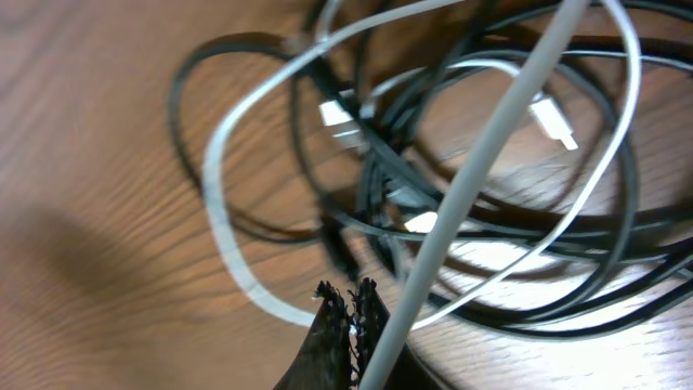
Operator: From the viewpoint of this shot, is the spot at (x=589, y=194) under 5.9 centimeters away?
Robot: no
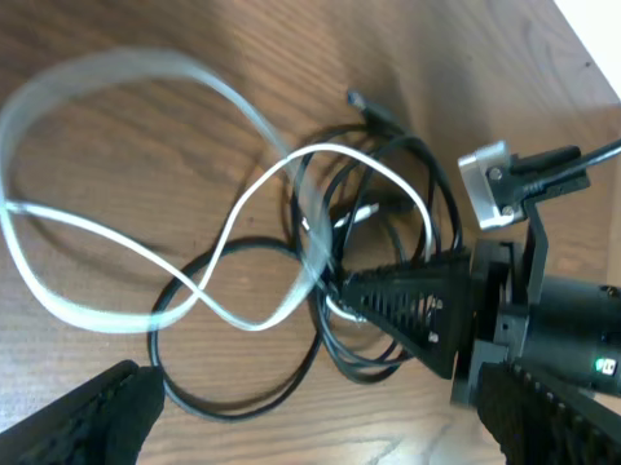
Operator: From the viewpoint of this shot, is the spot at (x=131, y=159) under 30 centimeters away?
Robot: yes
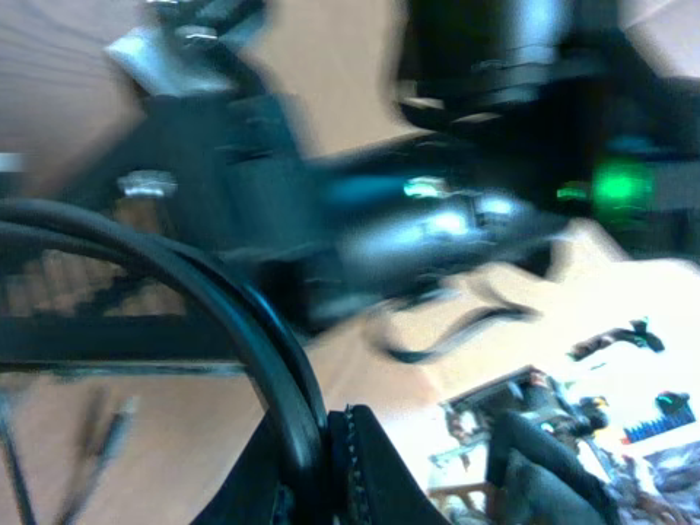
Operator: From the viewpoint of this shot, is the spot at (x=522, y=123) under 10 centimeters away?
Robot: no
